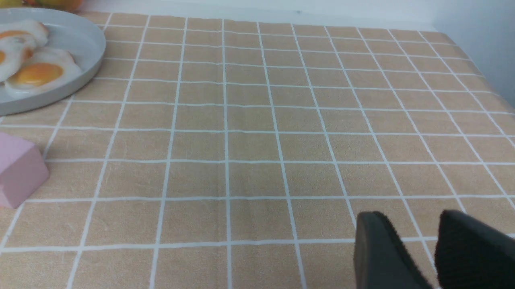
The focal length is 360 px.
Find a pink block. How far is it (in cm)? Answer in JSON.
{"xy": [24, 171], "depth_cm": 24.9}
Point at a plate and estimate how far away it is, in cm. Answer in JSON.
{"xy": [75, 36], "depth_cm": 41.4}
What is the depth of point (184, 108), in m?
0.352
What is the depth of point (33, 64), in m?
0.358
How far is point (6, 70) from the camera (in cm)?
34.3
